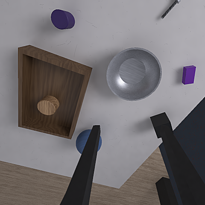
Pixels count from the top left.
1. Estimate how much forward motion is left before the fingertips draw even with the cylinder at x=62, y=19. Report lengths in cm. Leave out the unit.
14.7
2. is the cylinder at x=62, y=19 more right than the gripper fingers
No
